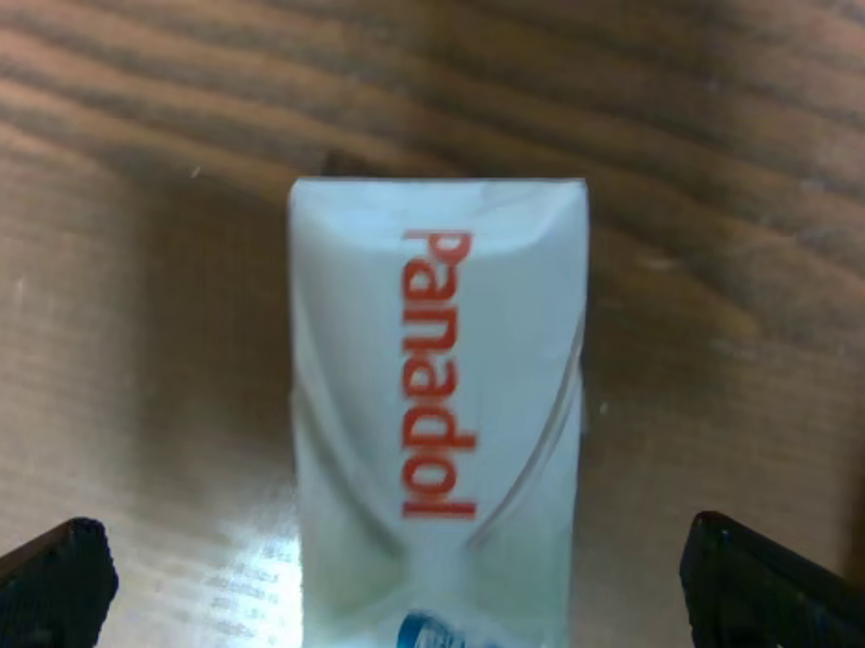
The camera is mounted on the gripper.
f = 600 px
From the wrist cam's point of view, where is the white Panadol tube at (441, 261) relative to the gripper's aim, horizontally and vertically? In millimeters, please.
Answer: 10 right, then 41 up
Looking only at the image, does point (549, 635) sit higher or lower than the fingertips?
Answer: lower
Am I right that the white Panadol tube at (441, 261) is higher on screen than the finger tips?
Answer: yes
